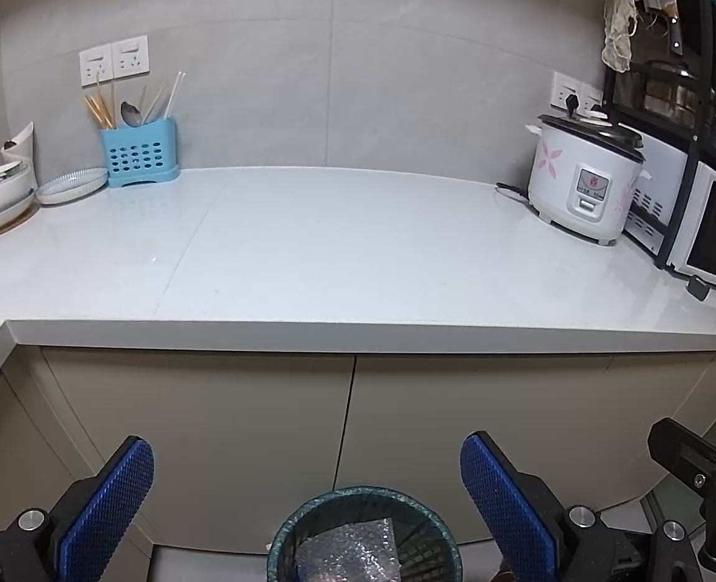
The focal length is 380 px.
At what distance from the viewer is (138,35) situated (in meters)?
0.578

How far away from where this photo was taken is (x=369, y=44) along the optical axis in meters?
0.678

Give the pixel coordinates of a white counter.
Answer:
(339, 251)

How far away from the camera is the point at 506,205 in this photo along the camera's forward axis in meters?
0.750

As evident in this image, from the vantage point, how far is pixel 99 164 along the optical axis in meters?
0.716

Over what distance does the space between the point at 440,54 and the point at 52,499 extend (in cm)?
107.7

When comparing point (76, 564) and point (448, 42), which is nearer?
point (76, 564)

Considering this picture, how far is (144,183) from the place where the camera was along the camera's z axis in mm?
695

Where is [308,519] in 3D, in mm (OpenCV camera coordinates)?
(-67, 342, 502)

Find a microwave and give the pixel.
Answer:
(713,232)

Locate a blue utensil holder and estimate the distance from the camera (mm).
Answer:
[139, 151], 652 mm

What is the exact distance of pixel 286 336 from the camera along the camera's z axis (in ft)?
1.185

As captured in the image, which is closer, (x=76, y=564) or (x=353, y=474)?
(x=76, y=564)

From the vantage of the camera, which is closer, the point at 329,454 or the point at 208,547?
the point at 329,454

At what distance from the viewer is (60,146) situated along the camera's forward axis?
26.17 inches

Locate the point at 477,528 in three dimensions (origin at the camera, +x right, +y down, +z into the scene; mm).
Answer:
(308, 550, 762)

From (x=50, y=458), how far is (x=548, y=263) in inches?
31.82

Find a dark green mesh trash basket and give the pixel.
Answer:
[283,556]

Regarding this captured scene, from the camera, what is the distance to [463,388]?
1.499 feet

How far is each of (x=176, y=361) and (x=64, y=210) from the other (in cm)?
47.8

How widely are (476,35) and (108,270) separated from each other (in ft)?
2.729

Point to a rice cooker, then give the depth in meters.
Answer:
(582, 176), 0.599 meters
